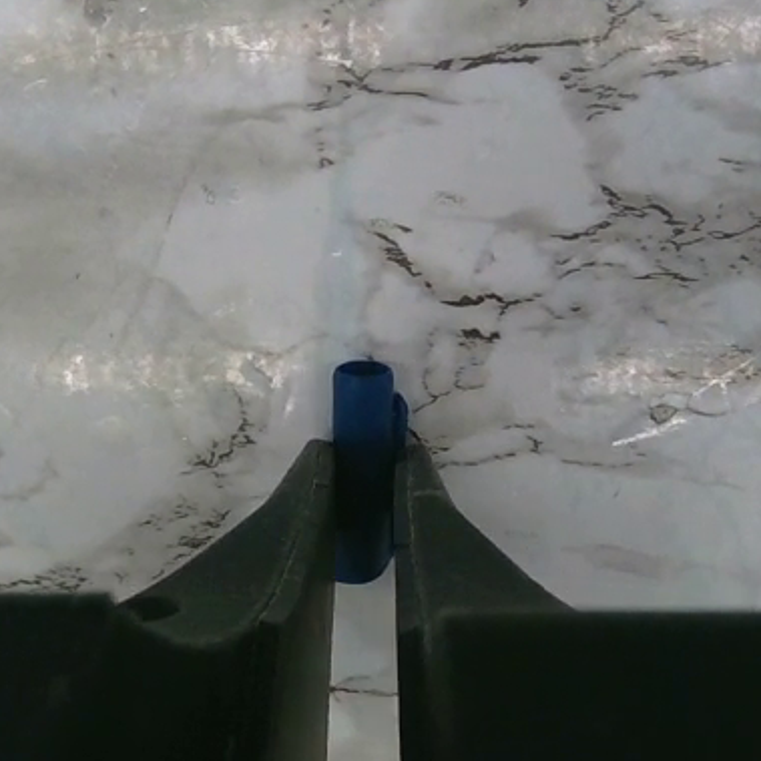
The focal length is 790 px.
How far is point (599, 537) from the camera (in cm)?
15.6
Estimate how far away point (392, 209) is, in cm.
13.8
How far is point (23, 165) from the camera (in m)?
0.140
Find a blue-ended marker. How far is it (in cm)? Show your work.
Pixel: (370, 416)
Opposite edges: (369, 360), (369, 581)
Span in the image = 581 - 360 = 221 px
Physical span ≈ 4.3 cm
Depth = focal length × physical span / span in the image = 790 × 4.3 / 221 = 15.4 cm
